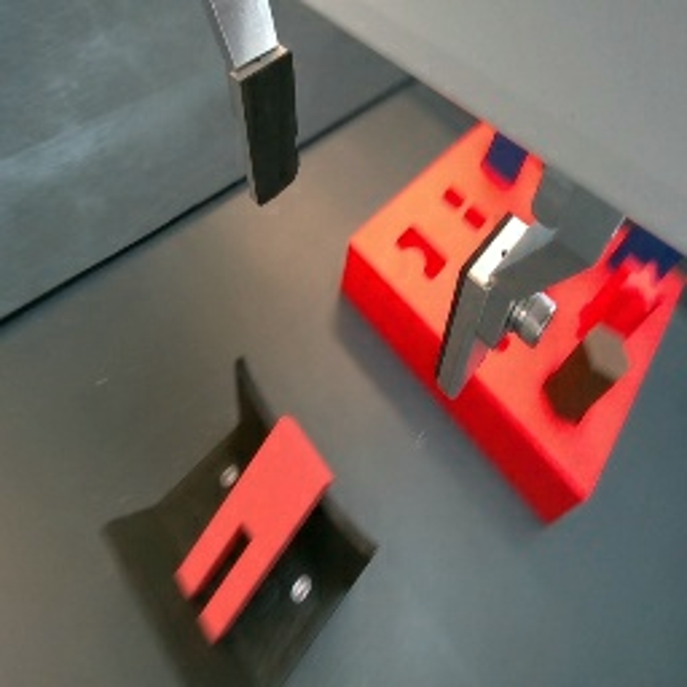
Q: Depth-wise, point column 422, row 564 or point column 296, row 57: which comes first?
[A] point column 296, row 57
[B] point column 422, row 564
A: B
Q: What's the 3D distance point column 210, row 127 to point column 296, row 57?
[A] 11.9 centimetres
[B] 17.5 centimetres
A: A
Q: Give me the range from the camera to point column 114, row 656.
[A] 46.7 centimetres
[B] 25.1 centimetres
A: B
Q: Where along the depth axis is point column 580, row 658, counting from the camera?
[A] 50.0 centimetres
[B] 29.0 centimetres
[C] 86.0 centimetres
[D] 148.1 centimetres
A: B
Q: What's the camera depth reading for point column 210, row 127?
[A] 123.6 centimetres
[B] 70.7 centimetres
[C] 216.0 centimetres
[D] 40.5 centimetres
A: D
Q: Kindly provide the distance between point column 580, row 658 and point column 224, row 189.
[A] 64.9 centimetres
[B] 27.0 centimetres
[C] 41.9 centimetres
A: C
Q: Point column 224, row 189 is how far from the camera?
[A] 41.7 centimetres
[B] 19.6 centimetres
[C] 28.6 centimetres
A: A
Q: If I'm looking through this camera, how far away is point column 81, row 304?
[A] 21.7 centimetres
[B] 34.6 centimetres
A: B
